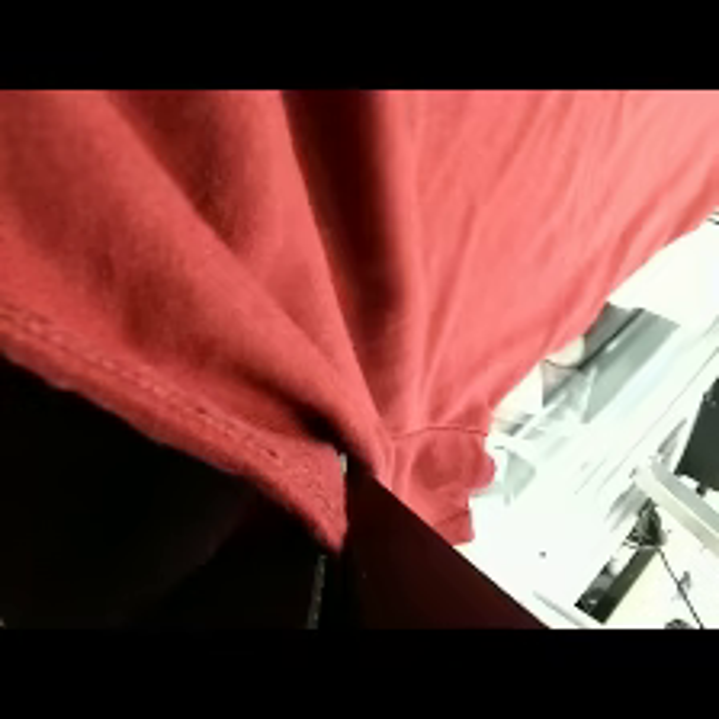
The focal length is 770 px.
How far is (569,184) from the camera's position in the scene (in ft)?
1.043

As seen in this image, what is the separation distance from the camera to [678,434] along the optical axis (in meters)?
0.717

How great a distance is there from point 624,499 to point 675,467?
0.110 metres

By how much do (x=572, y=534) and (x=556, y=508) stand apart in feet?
0.271

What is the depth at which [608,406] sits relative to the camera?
549mm

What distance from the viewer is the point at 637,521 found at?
0.772 meters

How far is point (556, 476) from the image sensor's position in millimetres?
524

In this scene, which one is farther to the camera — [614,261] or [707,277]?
[707,277]

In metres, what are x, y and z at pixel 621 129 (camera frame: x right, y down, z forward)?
(0.123, -0.104, 0.330)

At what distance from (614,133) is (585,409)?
0.806 feet

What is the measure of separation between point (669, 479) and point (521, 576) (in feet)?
0.556

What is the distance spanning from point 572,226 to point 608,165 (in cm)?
3.1

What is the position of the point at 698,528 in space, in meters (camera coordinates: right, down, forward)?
(0.287, 0.124, 0.610)

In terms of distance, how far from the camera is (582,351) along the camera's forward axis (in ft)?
1.679

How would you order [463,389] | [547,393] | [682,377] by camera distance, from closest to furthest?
[463,389] < [547,393] < [682,377]

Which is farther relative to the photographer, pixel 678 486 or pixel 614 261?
pixel 678 486

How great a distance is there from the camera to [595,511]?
644mm

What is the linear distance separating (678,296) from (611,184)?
283 mm

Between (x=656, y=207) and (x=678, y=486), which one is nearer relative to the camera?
(x=656, y=207)

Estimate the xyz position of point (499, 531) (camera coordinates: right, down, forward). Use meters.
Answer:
(0.102, 0.099, 0.479)

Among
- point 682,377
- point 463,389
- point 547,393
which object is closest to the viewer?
point 463,389

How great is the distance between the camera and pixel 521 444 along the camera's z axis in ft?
1.522

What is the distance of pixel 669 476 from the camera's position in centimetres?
63.9
